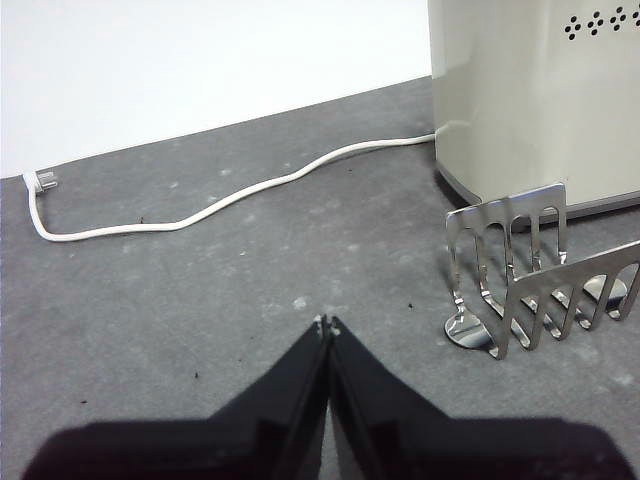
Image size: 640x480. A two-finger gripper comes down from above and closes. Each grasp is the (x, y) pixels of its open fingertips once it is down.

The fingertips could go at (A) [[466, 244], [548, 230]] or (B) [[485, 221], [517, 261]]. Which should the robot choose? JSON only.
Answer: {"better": "B", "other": "too_narrow"}

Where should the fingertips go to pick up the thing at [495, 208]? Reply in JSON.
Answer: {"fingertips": [[498, 227], [521, 247]]}

